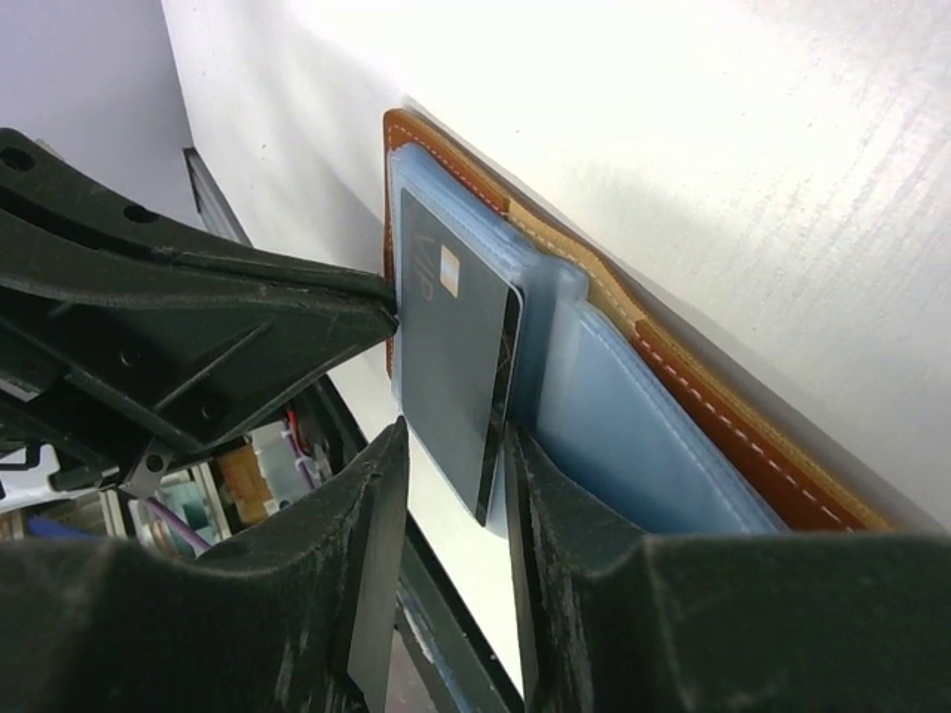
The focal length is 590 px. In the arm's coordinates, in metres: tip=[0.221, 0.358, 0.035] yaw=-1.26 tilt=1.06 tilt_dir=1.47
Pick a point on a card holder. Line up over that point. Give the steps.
Card holder: pixel (586, 394)
Where the gripper would land: (477, 428)
Offset right in the image ≈ 0.033 m
Offset up in the image ≈ 0.027 m
Image right, in the arm's axes = (cos(yaw), sin(yaw)) = (cos(-1.26), sin(-1.26)) = (0.306, -0.952)
Image up, in the arm's axes = (-sin(yaw), cos(yaw)) = (0.952, 0.306)
Move = offset right × image right + offset up × image up = 0.033 × (0.306, -0.952) + 0.027 × (0.952, 0.306) = (0.036, -0.023) m
New position = tip + move = (0.221, 0.358) + (0.036, -0.023) = (0.257, 0.335) m
Length of the move = √(0.036² + (-0.023)²) = 0.043 m
Lined up before moving (within 0.02 m)? 0.043 ≥ 0.02, so no
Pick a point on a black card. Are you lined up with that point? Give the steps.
Black card: pixel (461, 312)
Where the gripper would land: (477, 428)
Offset right in the image ≈ -0.006 m
Offset up in the image ≈ 0.030 m
Image right, in the arm's axes = (cos(yaw), sin(yaw)) = (cos(-1.26), sin(-1.26)) = (0.306, -0.952)
Image up, in the arm's axes = (-sin(yaw), cos(yaw)) = (0.952, 0.306)
Move = offset right × image right + offset up × image up = -0.006 × (0.306, -0.952) + 0.030 × (0.952, 0.306) = (0.027, 0.015) m
New position = tip + move = (0.221, 0.358) + (0.027, 0.015) = (0.248, 0.373) m
Length of the move = √(0.027² + 0.015²) = 0.031 m
Lined up (within 0.02 m)? 0.031 ≥ 0.02, so no
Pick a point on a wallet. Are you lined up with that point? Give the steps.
Wallet: pixel (621, 407)
Where the gripper would land: (477, 428)
Offset right in the image ≈ 0.043 m
Offset up in the image ≈ 0.029 m
Image right, in the arm's axes = (cos(yaw), sin(yaw)) = (cos(-1.26), sin(-1.26)) = (0.306, -0.952)
Image up, in the arm's axes = (-sin(yaw), cos(yaw)) = (0.952, 0.306)
Move = offset right × image right + offset up × image up = 0.043 × (0.306, -0.952) + 0.029 × (0.952, 0.306) = (0.041, -0.032) m
New position = tip + move = (0.221, 0.358) + (0.041, -0.032) = (0.262, 0.326) m
Length of the move = √(0.041² + (-0.032)²) = 0.052 m
Lined up (within 0.02 m)? 0.052 ≥ 0.02, so no
